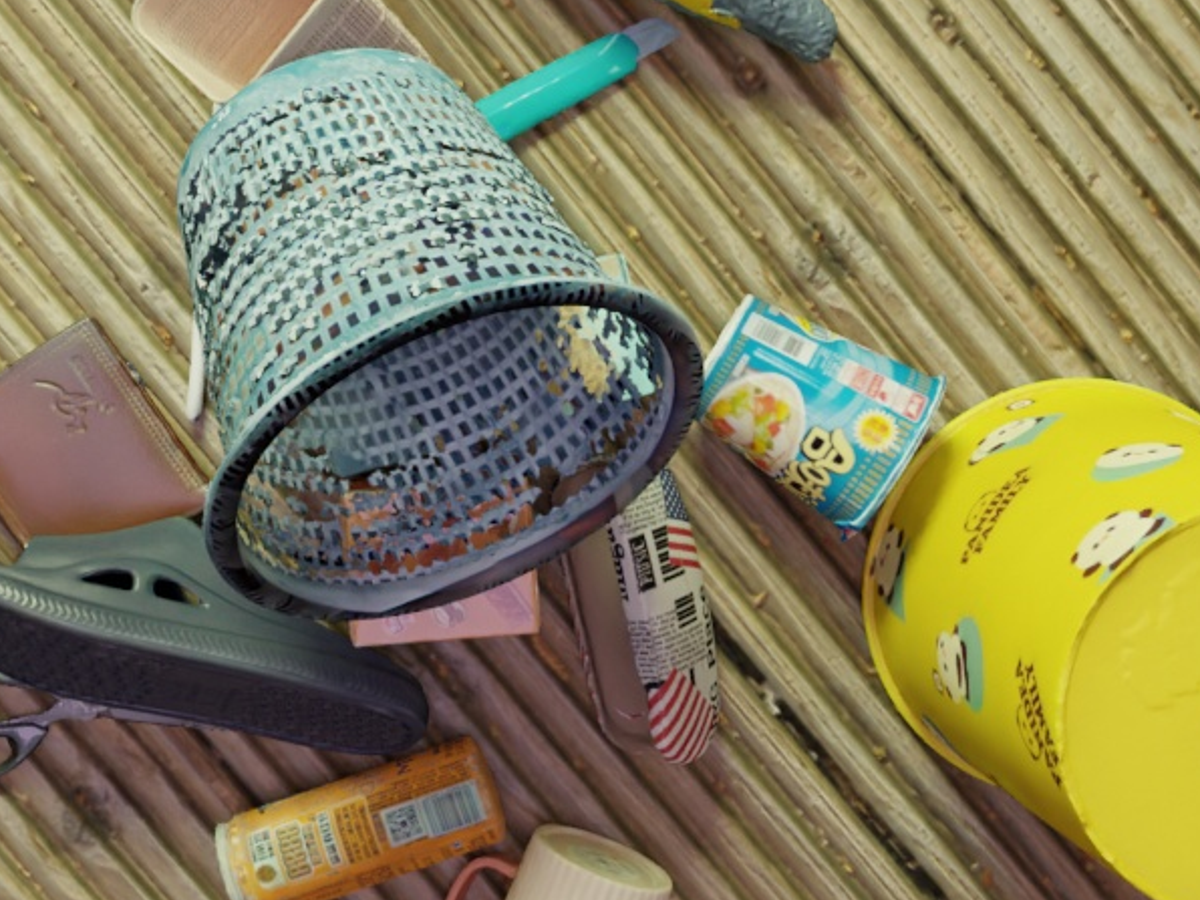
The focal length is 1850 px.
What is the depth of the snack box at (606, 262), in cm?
96.0
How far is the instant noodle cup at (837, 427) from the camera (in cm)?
94.6
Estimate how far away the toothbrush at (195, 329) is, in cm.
97.3
